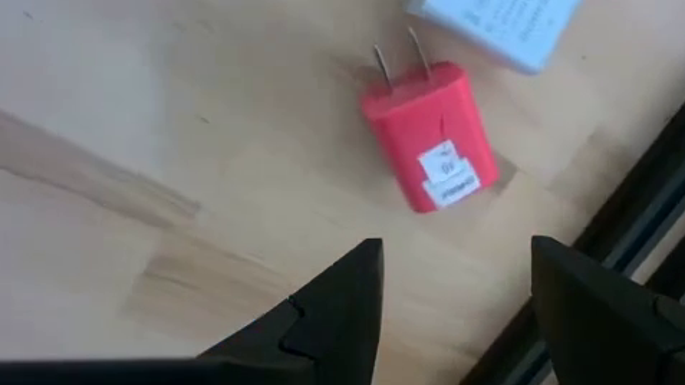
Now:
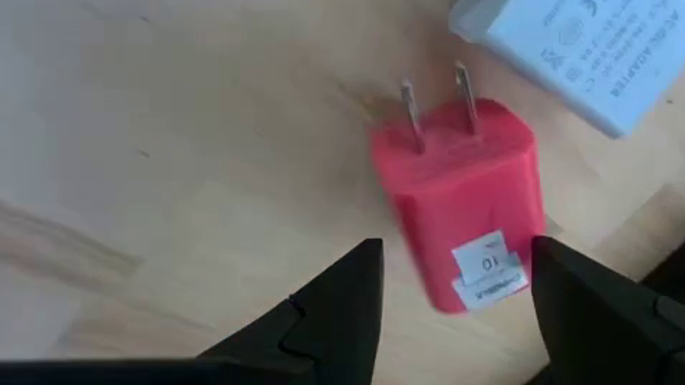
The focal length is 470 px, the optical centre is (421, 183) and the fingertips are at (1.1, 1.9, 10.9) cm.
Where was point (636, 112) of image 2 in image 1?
[542, 52]
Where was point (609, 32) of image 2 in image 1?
out of view
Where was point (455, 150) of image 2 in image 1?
[414, 89]
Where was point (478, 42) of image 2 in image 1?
[422, 14]
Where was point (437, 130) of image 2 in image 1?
[404, 83]
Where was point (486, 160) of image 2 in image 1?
[433, 90]
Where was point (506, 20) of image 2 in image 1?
out of view
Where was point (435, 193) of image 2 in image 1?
[399, 113]
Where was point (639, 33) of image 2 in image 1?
out of view
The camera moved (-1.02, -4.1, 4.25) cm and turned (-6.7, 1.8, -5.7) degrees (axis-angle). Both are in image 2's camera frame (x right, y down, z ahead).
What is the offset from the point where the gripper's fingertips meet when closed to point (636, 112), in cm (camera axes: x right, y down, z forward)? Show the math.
Same point in image 1: (542, 52)
Lens distortion: small
With the camera's turn undone = (542, 52) rotated by (6.7, -1.8, 5.7) degrees = (546, 5)
Shift in y = 5 - 112 = -107 px
Pixels from centre = 5 - 183 = -178 px
Depth = (focal length * move down - pixels from centre * move ahead) / shift = (470 * (-4.1) - (-178) * 4.25) / (-107) = (-1927 - (-756.5)) / (-107) = -1170.5 / (-107) = 10.9 cm
Right of the camera = (x - centre x) * depth / focal length = (636 - 421) * 10.9 / 470 = 5.0 cm
Down from the camera = (y - centre y) * depth / focal length = (112 - 183) * 10.9 / 470 = -1.6 cm
Offset = (right, down, depth) - fingertips = (5.0, -1.6, 10.9) - (1.1, 1.9, 10.9) = (3.9, -3.5, 0.0) cm
If I closed now, would that point be between the fingertips? no
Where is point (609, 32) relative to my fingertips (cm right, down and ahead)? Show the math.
Same point in image 1: out of view, so can't triangulate
Estimated depth ~ 9.8 cm
Right of the camera = (x - centre x) * depth / focal length = (609 - 421) * 9.8 / 470 = 3.9 cm
Down from the camera = (y - centre y) * depth / focal length = (32 - 183) * 9.8 / 470 = -3.1 cm
Offset = (right, down, depth) - fingertips = (3.9, -3.1, 9.8) - (1.1, 1.9, 10.9) = (2.8, -5.0, -1.1) cm
If I closed now, would that point be between the fingertips? no
